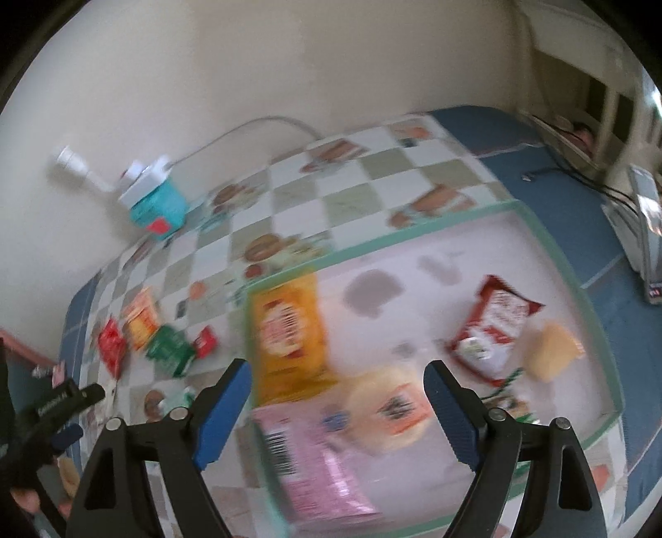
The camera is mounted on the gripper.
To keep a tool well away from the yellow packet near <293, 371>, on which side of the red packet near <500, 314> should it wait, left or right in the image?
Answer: right
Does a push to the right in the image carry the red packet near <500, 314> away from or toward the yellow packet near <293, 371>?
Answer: away from
